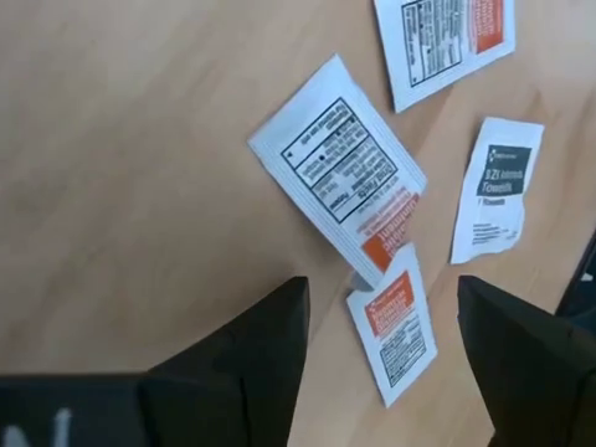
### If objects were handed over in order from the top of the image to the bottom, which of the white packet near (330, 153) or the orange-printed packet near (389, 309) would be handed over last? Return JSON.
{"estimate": "the orange-printed packet"}

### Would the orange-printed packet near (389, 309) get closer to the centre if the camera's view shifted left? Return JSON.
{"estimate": "no"}

